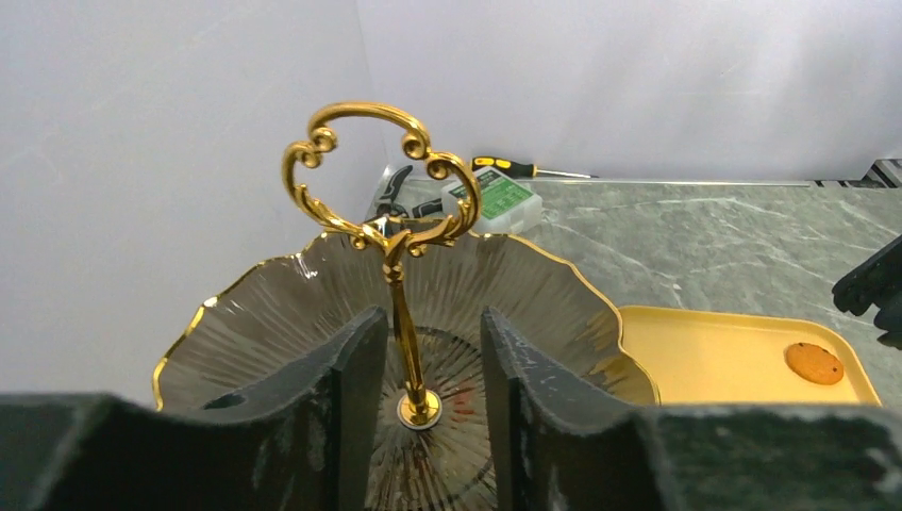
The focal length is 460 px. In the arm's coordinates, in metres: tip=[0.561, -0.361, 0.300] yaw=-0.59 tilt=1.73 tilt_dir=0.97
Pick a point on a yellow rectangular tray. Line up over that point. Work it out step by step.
Yellow rectangular tray: pixel (708, 353)
Going straight down, the gripper lands at: (445, 383)
Offset right in the image ≈ 0.224 m
Offset up in the image ≈ 0.170 m
Image right, in the arm's axes = (cos(yaw), sin(yaw)) = (cos(-0.59), sin(-0.59)) = (0.831, -0.556)
Image up, in the arm's axes = (-sin(yaw), cos(yaw)) = (0.556, 0.831)
Move = offset right × image right + offset up × image up = 0.224 × (0.831, -0.556) + 0.170 × (0.556, 0.831) = (0.281, 0.017) m
Target = tip + move = (0.561, -0.361) + (0.281, 0.017) = (0.842, -0.344) m
Distance to move = √(0.281² + 0.017²) = 0.282 m
Lined up before the move (within 0.02 m)? 0.282 ≥ 0.02, so no
